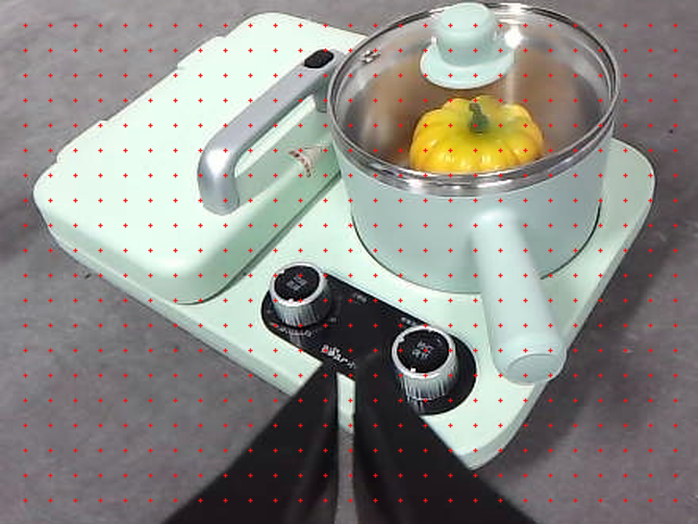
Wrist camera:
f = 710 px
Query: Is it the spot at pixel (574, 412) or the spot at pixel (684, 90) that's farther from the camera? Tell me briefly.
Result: My answer is the spot at pixel (684, 90).
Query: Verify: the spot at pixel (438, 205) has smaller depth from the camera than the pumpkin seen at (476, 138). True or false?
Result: True
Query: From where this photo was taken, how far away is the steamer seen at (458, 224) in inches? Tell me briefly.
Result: Maybe 14.3 inches.
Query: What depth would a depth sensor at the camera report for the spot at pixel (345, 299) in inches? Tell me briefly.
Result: Approximately 16.4 inches.
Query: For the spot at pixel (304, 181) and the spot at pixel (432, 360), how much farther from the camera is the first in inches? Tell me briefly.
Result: 3.7 inches more distance.
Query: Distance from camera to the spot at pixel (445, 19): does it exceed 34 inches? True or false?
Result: False
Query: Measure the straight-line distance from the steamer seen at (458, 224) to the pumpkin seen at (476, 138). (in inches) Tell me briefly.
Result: It's about 3.0 inches.
